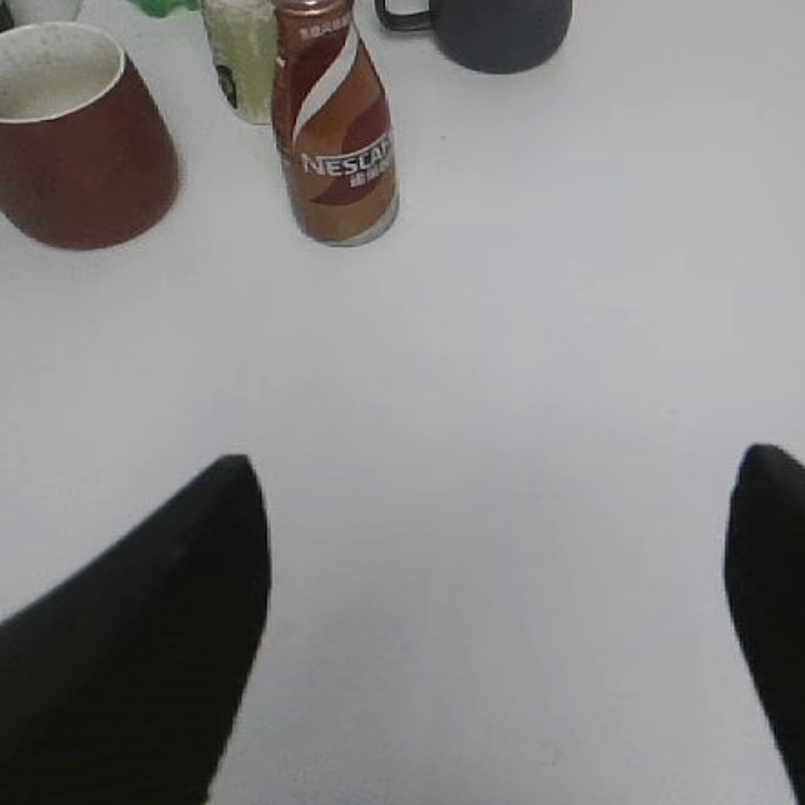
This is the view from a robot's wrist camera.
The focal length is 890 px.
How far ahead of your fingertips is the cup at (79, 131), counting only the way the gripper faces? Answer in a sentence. Along the tool axis, the cup at (79, 131) sits beyond the tool tip by 12.1 in.
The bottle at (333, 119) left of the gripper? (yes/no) yes
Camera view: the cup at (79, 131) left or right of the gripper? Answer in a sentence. Compared with the jaws, the cup at (79, 131) is off to the left.
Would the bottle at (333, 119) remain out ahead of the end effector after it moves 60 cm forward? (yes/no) no
